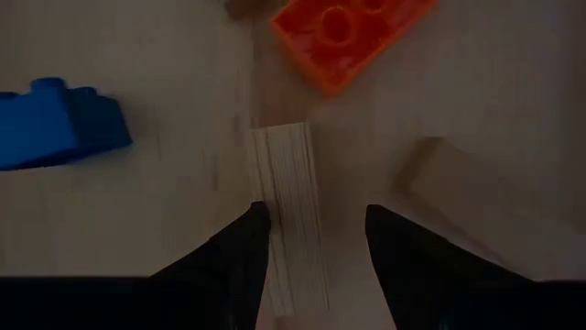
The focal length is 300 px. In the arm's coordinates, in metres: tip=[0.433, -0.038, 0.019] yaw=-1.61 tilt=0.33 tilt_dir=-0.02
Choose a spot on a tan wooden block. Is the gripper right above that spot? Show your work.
Tan wooden block: pixel (288, 198)
Where the gripper would land: (322, 218)
Offset right in the image ≈ -0.012 m
Offset up in the image ≈ 0.008 m
Image right, in the arm's axes = (cos(yaw), sin(yaw)) = (cos(-1.61), sin(-1.61)) = (-0.039, -0.999)
Image up, in the arm's axes = (-sin(yaw), cos(yaw)) = (0.999, -0.039)
Move = offset right * image right + offset up * image up = -0.012 * (-0.039, -0.999) + 0.008 * (0.999, -0.039) = (0.008, 0.012) m
Goal = tip + move = (0.433, -0.038) + (0.008, 0.012) = (0.441, -0.026) m
Distance to move = sqrt(0.008^2 + 0.012^2) = 0.014 m
Lined up (within 0.02 m)? 0.014 < 0.02, so yes
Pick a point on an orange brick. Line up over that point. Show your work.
Orange brick: pixel (352, 33)
Where the gripper would land: (322, 218)
Offset right in the image ≈ 0.010 m
Offset up in the image ≈ 0.063 m
Image right, in the arm's axes = (cos(yaw), sin(yaw)) = (cos(-1.61), sin(-1.61)) = (-0.039, -0.999)
Image up, in the arm's axes = (-sin(yaw), cos(yaw)) = (0.999, -0.039)
Move = offset right * image right + offset up * image up = 0.010 * (-0.039, -0.999) + 0.063 * (0.999, -0.039) = (0.063, -0.012) m
Goal = tip + move = (0.433, -0.038) + (0.063, -0.012) = (0.496, -0.050) m
Distance to move = sqrt(0.063^2 + (-0.012)^2) = 0.064 m
Lined up before moving (within 0.02 m)? 0.064 >= 0.02, so no
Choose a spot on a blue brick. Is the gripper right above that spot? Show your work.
Blue brick: pixel (55, 124)
Where the gripper would land: (322, 218)
Offset right in the image ≈ -0.083 m
Offset up in the image ≈ 0.033 m
Image right, in the arm's axes = (cos(yaw), sin(yaw)) = (cos(-1.61), sin(-1.61)) = (-0.039, -0.999)
Image up, in the arm's axes = (-sin(yaw), cos(yaw)) = (0.999, -0.039)
Move = offset right * image right + offset up * image up = -0.083 * (-0.039, -0.999) + 0.033 * (0.999, -0.039) = (0.036, 0.082) m
Goal = tip + move = (0.433, -0.038) + (0.036, 0.082) = (0.469, 0.044) m
Distance to move = sqrt(0.036^2 + 0.082^2) = 0.090 m
Lined up (within 0.02 m)? 0.090 >= 0.02, so no
